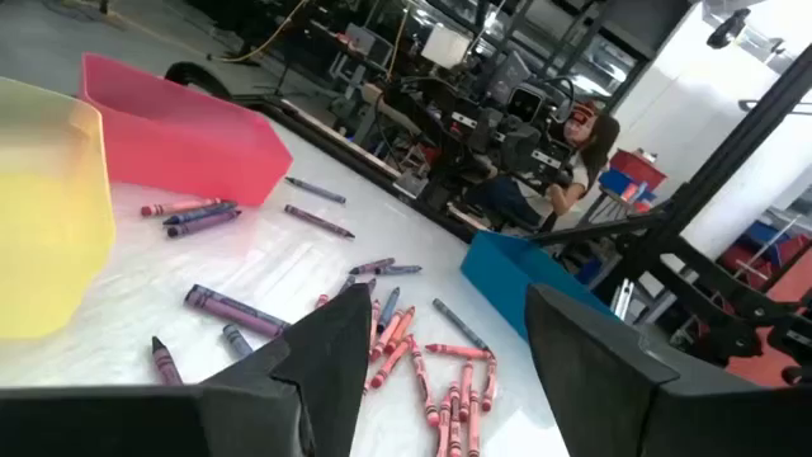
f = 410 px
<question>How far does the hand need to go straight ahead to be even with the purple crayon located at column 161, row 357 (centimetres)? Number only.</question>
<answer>11.0</answer>
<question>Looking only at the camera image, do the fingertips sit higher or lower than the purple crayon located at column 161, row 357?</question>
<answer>higher</answer>
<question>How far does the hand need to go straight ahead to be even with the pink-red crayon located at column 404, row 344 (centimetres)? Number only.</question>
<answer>23.7</answer>
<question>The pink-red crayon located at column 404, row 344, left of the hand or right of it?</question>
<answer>left</answer>
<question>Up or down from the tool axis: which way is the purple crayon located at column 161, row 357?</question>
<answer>down</answer>
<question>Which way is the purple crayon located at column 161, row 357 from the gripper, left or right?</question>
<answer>left</answer>
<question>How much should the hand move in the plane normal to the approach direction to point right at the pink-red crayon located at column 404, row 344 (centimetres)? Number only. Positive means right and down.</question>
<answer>[-1.6, 17.9]</answer>
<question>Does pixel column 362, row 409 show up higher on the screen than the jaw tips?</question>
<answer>no</answer>
